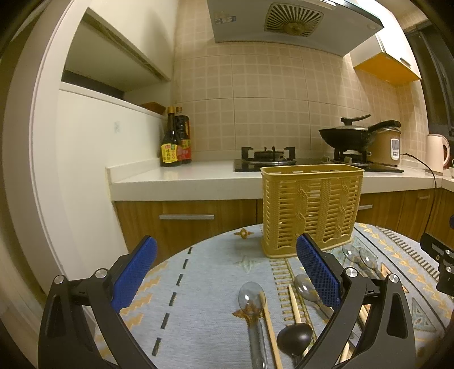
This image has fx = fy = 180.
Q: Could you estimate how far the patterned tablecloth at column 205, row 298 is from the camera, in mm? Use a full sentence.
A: The patterned tablecloth at column 205, row 298 sits 201 mm from the camera.
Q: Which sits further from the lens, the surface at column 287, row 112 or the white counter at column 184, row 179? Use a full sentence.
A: Of the white counter at column 184, row 179 and the surface at column 287, row 112, the one farther from the camera is the surface at column 287, row 112.
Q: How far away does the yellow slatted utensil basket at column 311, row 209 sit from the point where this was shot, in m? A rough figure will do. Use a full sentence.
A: Looking through the camera, the yellow slatted utensil basket at column 311, row 209 is about 0.25 m away.
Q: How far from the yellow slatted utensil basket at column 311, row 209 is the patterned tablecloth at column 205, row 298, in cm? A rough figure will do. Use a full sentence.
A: The yellow slatted utensil basket at column 311, row 209 lies at a distance from the patterned tablecloth at column 205, row 298 of about 21 cm.
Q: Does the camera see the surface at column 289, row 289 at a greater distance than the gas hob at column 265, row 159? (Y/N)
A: N
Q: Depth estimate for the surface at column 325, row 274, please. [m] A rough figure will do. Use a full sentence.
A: Relative to the camera, the surface at column 325, row 274 sits at a depth of 0.07 m.
